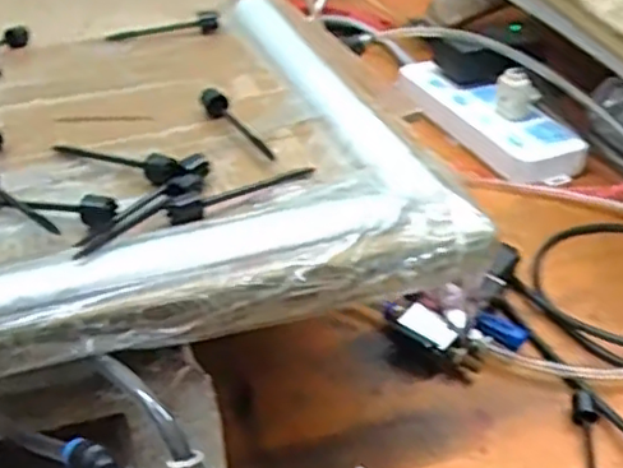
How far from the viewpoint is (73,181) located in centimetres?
42.1

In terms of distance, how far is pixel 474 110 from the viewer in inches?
28.84

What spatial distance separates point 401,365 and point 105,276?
0.728 feet

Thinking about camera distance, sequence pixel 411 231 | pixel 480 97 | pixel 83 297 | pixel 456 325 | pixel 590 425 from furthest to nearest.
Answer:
pixel 480 97, pixel 456 325, pixel 590 425, pixel 411 231, pixel 83 297

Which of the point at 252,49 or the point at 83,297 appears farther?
the point at 252,49

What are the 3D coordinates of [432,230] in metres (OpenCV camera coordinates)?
(0.058, -0.002, 0.386)

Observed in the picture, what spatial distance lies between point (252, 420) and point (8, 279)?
0.585ft

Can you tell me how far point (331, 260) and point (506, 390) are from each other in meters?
0.178

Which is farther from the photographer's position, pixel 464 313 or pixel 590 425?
pixel 464 313

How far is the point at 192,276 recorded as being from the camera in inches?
13.87

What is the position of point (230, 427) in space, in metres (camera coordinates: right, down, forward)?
(-0.046, 0.110, 0.451)

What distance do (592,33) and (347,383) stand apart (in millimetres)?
369

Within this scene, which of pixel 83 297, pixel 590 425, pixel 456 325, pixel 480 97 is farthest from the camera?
pixel 480 97

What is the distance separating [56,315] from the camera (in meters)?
0.336

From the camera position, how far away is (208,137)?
1.524 feet

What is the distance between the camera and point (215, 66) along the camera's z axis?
0.549m

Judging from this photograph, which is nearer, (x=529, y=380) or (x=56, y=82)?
(x=529, y=380)

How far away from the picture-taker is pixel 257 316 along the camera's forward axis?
0.370 metres

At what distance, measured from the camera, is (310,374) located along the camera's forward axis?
1.617 ft

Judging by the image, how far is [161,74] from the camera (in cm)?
54.6

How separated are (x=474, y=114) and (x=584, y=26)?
0.389ft

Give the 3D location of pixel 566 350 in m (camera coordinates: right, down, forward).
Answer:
(0.161, 0.074, 0.511)

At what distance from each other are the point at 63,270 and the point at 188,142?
13.8 centimetres
